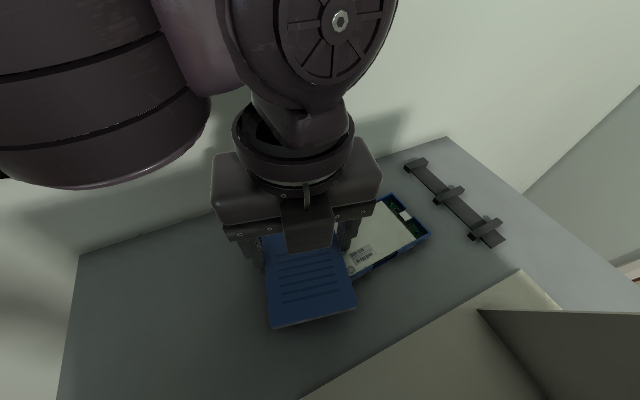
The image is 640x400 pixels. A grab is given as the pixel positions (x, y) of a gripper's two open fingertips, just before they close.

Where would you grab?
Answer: [[425, 207], [470, 189]]

